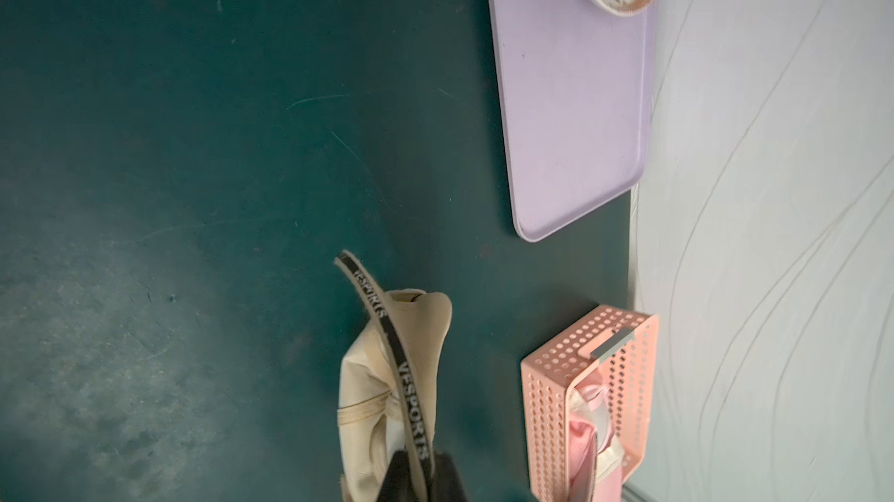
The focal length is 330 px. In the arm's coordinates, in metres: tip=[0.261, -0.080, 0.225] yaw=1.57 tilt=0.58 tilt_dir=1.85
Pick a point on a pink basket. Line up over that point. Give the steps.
Pink basket: at (610, 339)
Going straight down, the gripper lands at: (281, 275)
Error right in the picture ~ 0.380 m
Error up in the picture ~ -0.128 m
Picture right, in the arm's axes = (cos(yaw), sin(yaw)) = (cos(1.57), sin(1.57)) = (0.001, 1.000)
Picture up, in the arm's axes = (-sin(yaw), cos(yaw)) = (-1.000, 0.001)
Move = error right * picture right + error up * picture up = 0.380 * (0.001, 1.000) + (-0.128) * (-1.000, 0.001) = (0.128, 0.380) m
Goal = tip + move = (0.261, -0.080) + (0.128, 0.380) = (0.389, 0.300) m
Length of the move = sqrt(0.128**2 + 0.380**2) = 0.401 m
Lined up to begin with (within 0.02 m)? 0.401 >= 0.02, so no
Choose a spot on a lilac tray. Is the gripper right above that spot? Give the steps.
Lilac tray: at (574, 54)
Going straight down, the gripper lands at: (281, 275)
Error right in the picture ~ 0.331 m
Error up in the picture ~ 0.188 m
Picture right, in the arm's axes = (cos(yaw), sin(yaw)) = (cos(1.57), sin(1.57)) = (0.001, 1.000)
Picture up, in the arm's axes = (-sin(yaw), cos(yaw)) = (-1.000, 0.001)
Move = error right * picture right + error up * picture up = 0.331 * (0.001, 1.000) + 0.188 * (-1.000, 0.001) = (-0.188, 0.331) m
Goal = tip + move = (0.261, -0.080) + (-0.188, 0.331) = (0.073, 0.251) m
Length of the move = sqrt((-0.188)**2 + 0.331**2) = 0.381 m
Lined up (within 0.02 m)? 0.381 >= 0.02, so no
